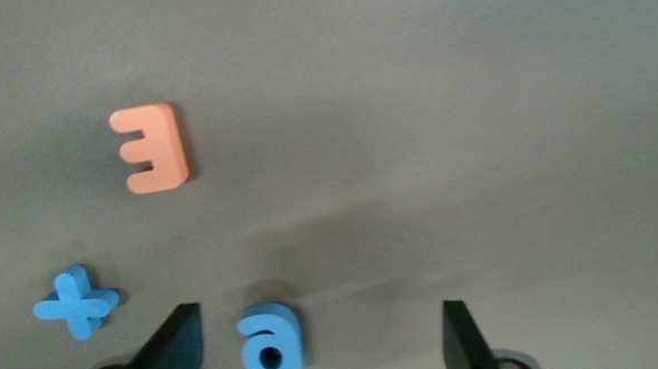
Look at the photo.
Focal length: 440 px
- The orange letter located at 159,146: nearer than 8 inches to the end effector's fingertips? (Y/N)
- Y.
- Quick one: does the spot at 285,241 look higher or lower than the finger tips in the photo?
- Higher.
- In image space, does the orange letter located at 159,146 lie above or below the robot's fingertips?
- Above.
